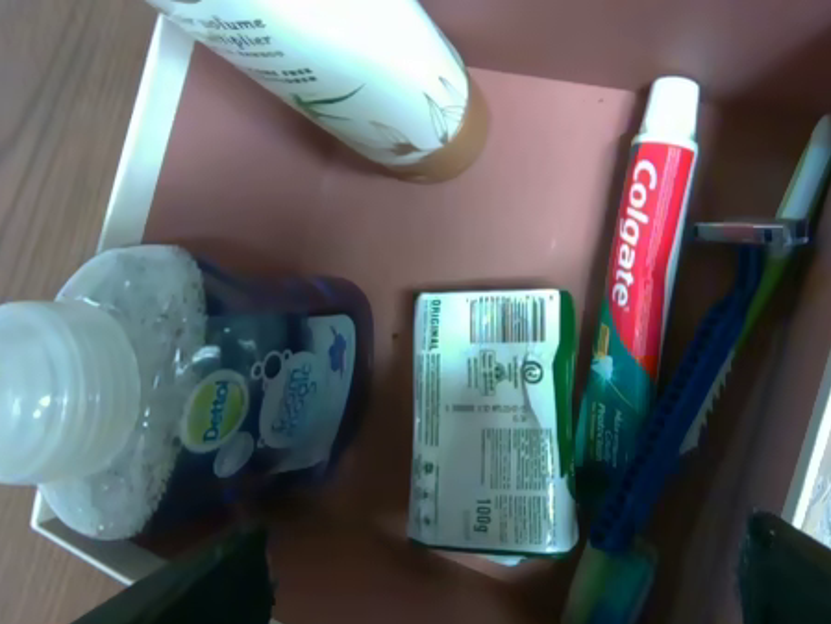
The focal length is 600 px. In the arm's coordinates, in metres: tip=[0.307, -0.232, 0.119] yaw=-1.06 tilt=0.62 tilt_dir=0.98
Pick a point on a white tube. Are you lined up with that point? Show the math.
White tube: pixel (330, 67)
Where the gripper would land, going straight down: (590, 464)
Gap right in the image ≈ -0.051 m
Gap up in the image ≈ 0.104 m
Image right, in the arm's axes = (cos(yaw), sin(yaw)) = (cos(-1.06), sin(-1.06)) = (0.489, -0.872)
Image up, in the arm's axes = (-sin(yaw), cos(yaw)) = (0.872, 0.489)
Move = gap right × image right + gap up × image up = -0.051 × (0.489, -0.872) + 0.104 × (0.872, 0.489) = (0.066, 0.095) m
Target = tip + move = (0.307, -0.232) + (0.066, 0.095) = (0.373, -0.137) m
Distance to move = √(0.066² + 0.095²) = 0.116 m
Lined up (within 0.02 m)? 0.116 ≥ 0.02, so no
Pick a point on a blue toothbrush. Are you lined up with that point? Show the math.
Blue toothbrush: pixel (672, 417)
Where the gripper would land, going straight down: (590, 464)
Gap right in the image ≈ 0.027 m
Gap up in the image ≈ 0.017 m
Image right, in the arm's axes = (cos(yaw), sin(yaw)) = (cos(-1.06), sin(-1.06)) = (0.489, -0.872)
Image up, in the arm's axes = (-sin(yaw), cos(yaw)) = (0.872, 0.489)
Move = gap right × image right + gap up × image up = 0.027 × (0.489, -0.872) + 0.017 × (0.872, 0.489) = (0.028, -0.015) m
Target = tip + move = (0.307, -0.232) + (0.028, -0.015) = (0.335, -0.247) m
Distance to move = √(0.028² + (-0.015)²) = 0.032 m
Lined up (within 0.02 m)? 0.032 ≥ 0.02, so no
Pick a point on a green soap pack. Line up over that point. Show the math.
Green soap pack: pixel (491, 417)
Where the gripper would land, going straight down: (590, 464)
Gap right in the image ≈ -0.030 m
Gap up in the image ≈ 0.016 m
Image right, in the arm's axes = (cos(yaw), sin(yaw)) = (cos(-1.06), sin(-1.06)) = (0.489, -0.872)
Image up, in the arm's axes = (-sin(yaw), cos(yaw)) = (0.872, 0.489)
Move = gap right × image right + gap up × image up = -0.030 × (0.489, -0.872) + 0.016 × (0.872, 0.489) = (-0.001, 0.034) m
Target = tip + move = (0.307, -0.232) + (-0.001, 0.034) = (0.306, -0.198) m
Distance to move = √((-0.001)² + 0.034²) = 0.034 m
Lined up before moving (within 0.02 m)? 0.034 ≥ 0.02, so no
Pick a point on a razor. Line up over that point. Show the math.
Razor: pixel (780, 219)
Where the gripper would land, going straight down: (590, 464)
Gap right in the image ≈ 0.061 m
Gap up in the image ≈ 0.079 m
Image right, in the arm's axes = (cos(yaw), sin(yaw)) = (cos(-1.06), sin(-1.06)) = (0.489, -0.872)
Image up, in the arm's axes = (-sin(yaw), cos(yaw)) = (0.872, 0.489)
Move = gap right × image right + gap up × image up = 0.061 × (0.489, -0.872) + 0.079 × (0.872, 0.489) = (0.099, -0.015) m
Target = tip + move = (0.307, -0.232) + (0.099, -0.015) = (0.406, -0.247) m
Distance to move = √(0.099² + (-0.015)²) = 0.100 m
Lined up before moving (within 0.02 m)? 0.100 ≥ 0.02, so no
